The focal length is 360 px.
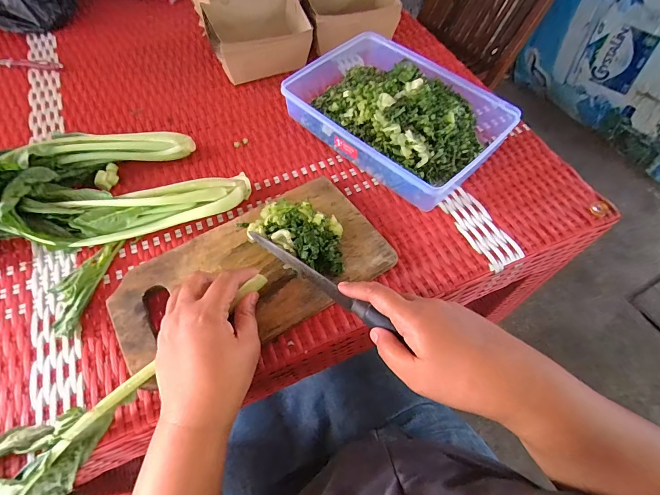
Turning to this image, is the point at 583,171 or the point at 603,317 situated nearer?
the point at 603,317

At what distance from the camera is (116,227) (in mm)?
401

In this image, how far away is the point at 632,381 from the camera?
3.600 ft

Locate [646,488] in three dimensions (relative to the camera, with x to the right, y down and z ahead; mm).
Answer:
(213, 162, 239)

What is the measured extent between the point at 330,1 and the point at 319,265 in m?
0.501

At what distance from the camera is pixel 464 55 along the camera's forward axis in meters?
1.159

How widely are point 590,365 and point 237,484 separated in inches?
46.63

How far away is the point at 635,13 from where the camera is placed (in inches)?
44.51

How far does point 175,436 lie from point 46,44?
72.8cm

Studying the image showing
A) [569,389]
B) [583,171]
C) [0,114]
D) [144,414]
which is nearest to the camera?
[569,389]

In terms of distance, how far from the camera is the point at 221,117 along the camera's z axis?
528mm

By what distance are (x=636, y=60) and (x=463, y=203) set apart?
128.5 centimetres

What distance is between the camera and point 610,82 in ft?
4.306

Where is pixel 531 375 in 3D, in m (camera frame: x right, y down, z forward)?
(0.142, 0.090, 0.252)

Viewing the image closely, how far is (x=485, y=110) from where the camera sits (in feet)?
1.709

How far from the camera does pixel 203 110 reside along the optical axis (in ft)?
1.753

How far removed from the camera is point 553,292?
121.1cm

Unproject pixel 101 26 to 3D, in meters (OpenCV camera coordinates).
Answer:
(-0.422, -0.407, 0.656)

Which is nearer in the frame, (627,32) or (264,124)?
(264,124)

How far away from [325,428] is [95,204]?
1.393ft

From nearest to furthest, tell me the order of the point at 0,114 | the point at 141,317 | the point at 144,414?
the point at 144,414 → the point at 141,317 → the point at 0,114

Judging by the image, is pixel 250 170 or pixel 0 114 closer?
pixel 250 170

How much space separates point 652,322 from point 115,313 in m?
1.524
